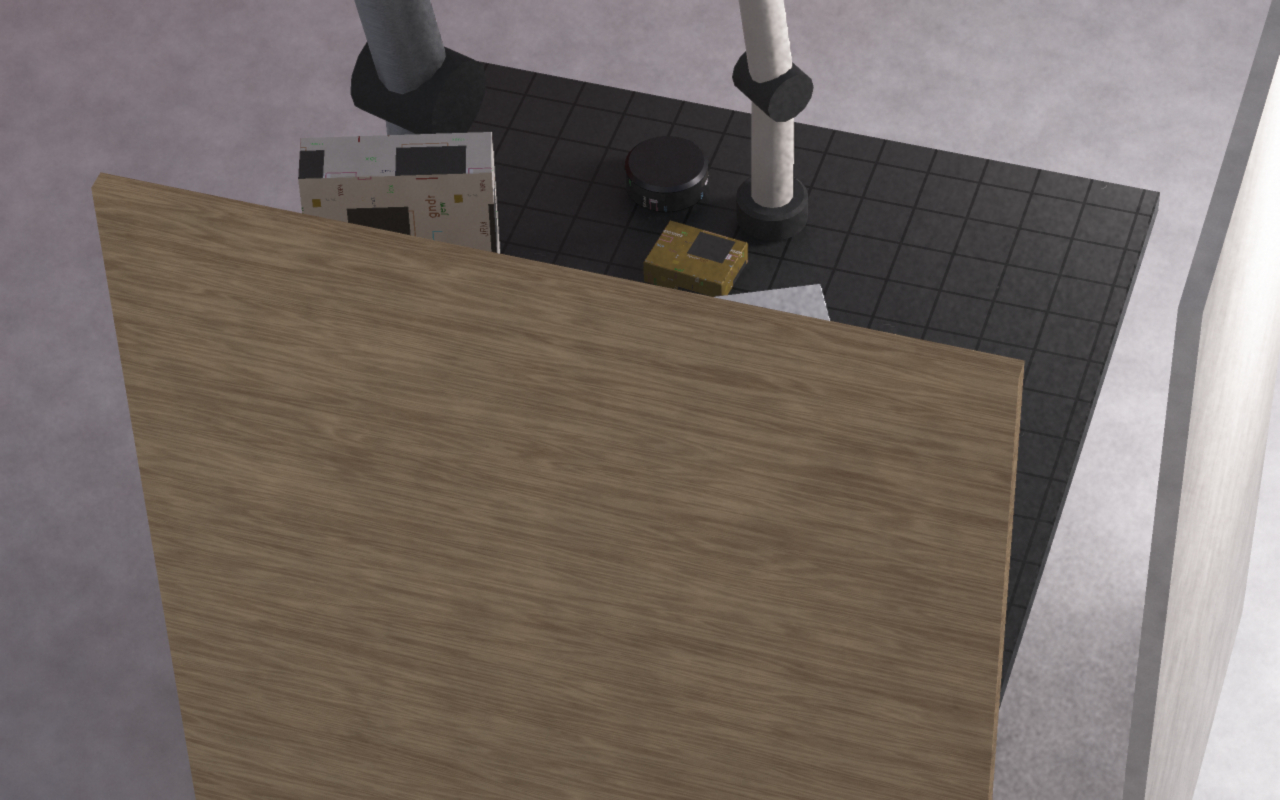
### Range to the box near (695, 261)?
Its depth is about 3.75 m.

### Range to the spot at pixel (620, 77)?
Its depth is about 4.93 m.

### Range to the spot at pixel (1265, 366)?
Its depth is about 3.81 m.

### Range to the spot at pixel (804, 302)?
Its depth is about 3.68 m.

